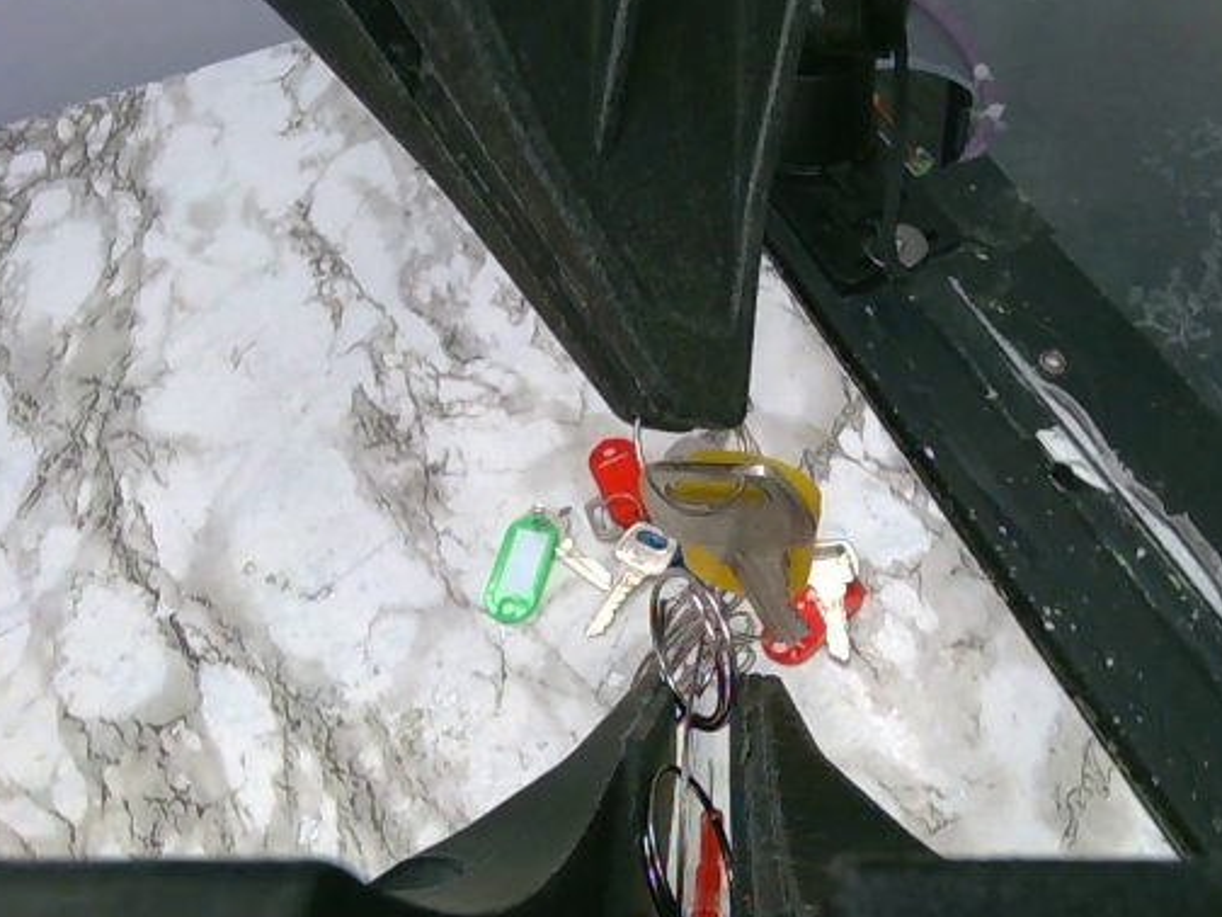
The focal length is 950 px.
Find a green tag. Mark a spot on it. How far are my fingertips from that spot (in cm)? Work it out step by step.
Where the fingertips would meet: pixel (707, 699), depth ≈ 14.9 cm
Green tag: pixel (527, 556), depth ≈ 39.1 cm
Forward = object depth − fingertip depth = 39.1 − 14.9 = 24.2 cm
Right of the fingertips ≈ -8.6 cm
Down from the fingertips ≈ -2.8 cm
Straight-line distance = √(forward² + right² + down²) = √(24.2² + (-8.6)² + (-2.8)²) = 25.8 cm
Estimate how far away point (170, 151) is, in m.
0.533
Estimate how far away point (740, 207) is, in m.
0.122
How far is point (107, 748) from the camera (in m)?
0.362
